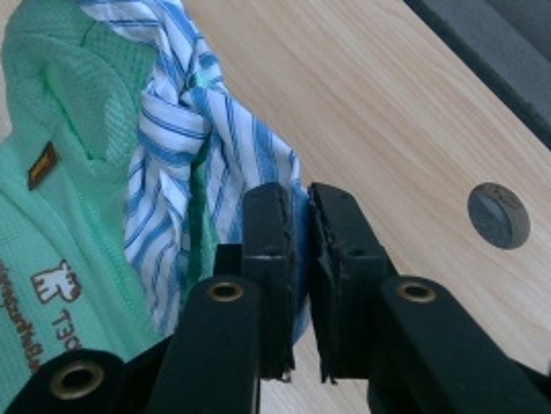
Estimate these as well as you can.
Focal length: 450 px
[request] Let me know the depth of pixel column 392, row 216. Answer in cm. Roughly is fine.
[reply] 29 cm.
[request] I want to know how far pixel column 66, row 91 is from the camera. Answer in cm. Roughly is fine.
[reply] 14 cm.
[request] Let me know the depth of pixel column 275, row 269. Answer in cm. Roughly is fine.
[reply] 7 cm.
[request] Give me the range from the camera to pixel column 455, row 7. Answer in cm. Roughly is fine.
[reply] 121 cm.
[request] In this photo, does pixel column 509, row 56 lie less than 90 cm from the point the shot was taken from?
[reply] No.
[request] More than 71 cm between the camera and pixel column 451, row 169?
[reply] No.
